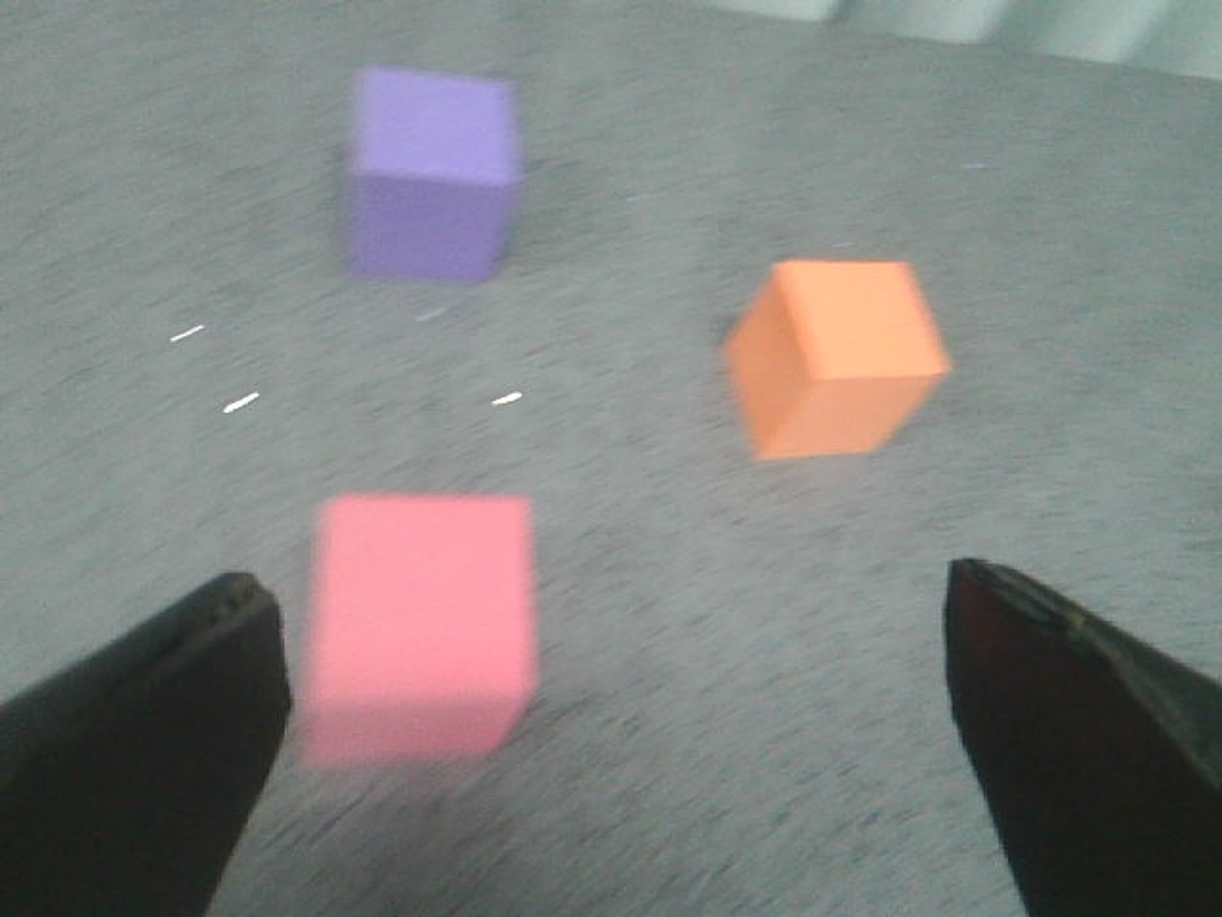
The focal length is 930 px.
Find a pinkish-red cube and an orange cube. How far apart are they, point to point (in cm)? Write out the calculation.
Pinkish-red cube: at (422, 663), depth ≈ 25.8 cm
Orange cube: at (833, 354), depth ≈ 36.5 cm
Difference across the image ≈ 16.6 cm
Depth difference = 36.5 − 25.8 = 10.7 cm
Distance = √(difference across the image² + depth difference²) = √(16.6² + 10.7²) = 19.7 cm
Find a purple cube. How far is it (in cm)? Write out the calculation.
Position in the image: (434, 170)
Edges: (429, 277), (441, 75)
Size in the image = √((441 − 429)² + (277 − 75)²) = 202 px
Actual size ≈ 8.4 cm
Distance = focal length × actual size / size in the image = 930 × 8.4 / 202 = 38.7 cm
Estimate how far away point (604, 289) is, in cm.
43.7
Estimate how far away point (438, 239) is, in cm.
39.2
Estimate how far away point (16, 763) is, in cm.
6.2
